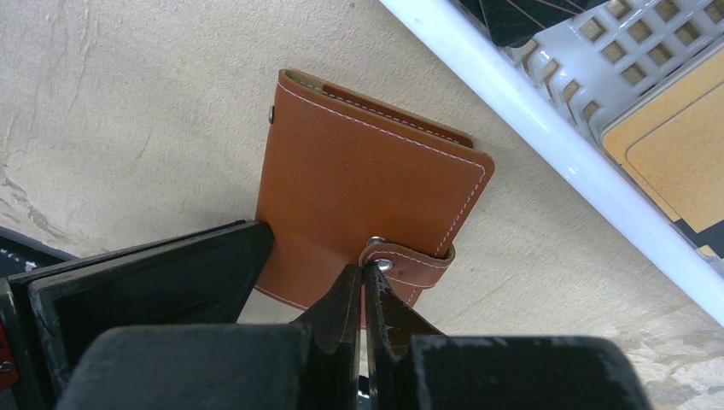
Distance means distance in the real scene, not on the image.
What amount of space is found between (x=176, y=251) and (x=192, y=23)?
3.12 inches

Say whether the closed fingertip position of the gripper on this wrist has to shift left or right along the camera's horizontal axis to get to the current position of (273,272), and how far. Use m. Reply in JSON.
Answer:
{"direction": "left", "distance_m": 0.042}

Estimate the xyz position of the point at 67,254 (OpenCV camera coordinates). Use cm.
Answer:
(-17.7, 2.6, 21.5)

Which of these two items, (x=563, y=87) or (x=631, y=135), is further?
(x=563, y=87)

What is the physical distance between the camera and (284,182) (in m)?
0.142

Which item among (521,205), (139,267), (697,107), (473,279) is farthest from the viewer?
(473,279)

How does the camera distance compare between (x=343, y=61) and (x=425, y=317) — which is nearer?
(x=343, y=61)

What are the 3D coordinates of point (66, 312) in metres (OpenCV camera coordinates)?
(-0.078, 0.026, 0.094)

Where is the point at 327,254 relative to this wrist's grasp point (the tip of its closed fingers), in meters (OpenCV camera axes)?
(-0.016, -0.008, 0.009)

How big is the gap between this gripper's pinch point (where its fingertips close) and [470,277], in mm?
53

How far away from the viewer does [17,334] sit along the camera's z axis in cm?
8.8

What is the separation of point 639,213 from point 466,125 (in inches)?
2.35

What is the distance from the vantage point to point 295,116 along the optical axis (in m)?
0.124

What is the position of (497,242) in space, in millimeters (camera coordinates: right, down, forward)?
(54, 13, 156)

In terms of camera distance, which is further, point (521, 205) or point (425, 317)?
point (425, 317)

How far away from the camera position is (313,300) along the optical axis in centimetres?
17.5

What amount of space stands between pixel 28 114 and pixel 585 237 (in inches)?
9.64

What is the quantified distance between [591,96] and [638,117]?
0.096ft

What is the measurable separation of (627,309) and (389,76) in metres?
0.145

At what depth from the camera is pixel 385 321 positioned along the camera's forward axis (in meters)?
0.085

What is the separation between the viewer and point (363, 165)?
129mm

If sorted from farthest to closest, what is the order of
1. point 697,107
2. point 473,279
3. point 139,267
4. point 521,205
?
point 473,279 → point 521,205 → point 139,267 → point 697,107

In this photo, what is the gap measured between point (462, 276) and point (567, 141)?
0.095 m

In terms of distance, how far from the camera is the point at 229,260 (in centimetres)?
14.1

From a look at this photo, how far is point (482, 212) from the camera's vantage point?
149mm

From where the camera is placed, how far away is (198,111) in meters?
0.147

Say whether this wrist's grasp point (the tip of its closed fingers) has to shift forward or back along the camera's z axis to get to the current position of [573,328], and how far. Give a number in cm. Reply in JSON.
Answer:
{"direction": "forward", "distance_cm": 2.7}
